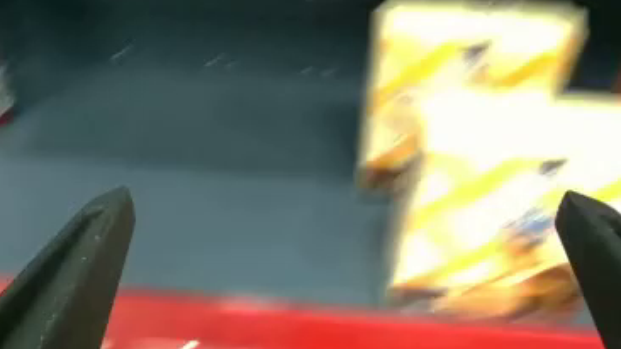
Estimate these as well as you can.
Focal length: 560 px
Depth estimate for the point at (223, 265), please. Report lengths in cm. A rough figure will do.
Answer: Roughly 36cm from the viewpoint.
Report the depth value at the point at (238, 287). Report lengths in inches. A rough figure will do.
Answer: Around 14in.
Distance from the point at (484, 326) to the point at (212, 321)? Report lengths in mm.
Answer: About 163mm apart.
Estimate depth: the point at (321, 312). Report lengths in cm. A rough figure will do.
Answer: It's about 33cm away.
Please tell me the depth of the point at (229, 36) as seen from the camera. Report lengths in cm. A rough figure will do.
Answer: 53cm, roughly.
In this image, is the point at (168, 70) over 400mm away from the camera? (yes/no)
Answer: yes
